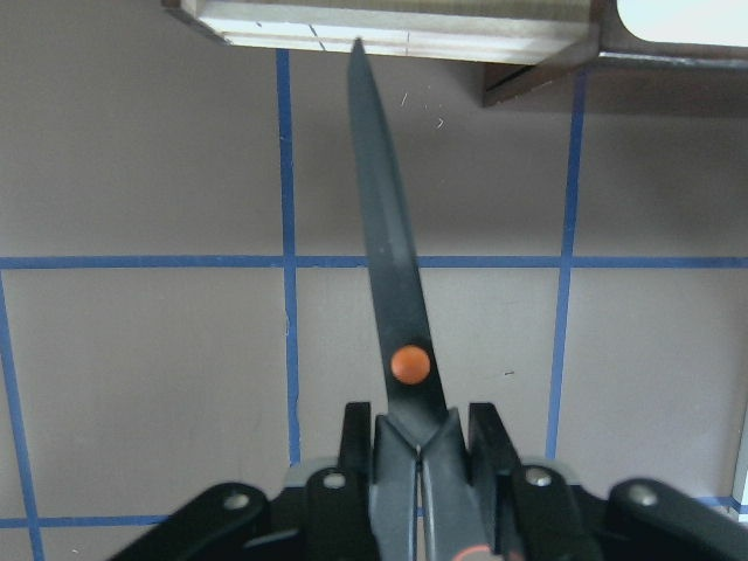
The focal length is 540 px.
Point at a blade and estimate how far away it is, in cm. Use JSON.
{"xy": [416, 406], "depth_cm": 13.9}
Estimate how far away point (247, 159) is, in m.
0.438
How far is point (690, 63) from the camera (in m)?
0.237
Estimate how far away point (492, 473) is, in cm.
12.5
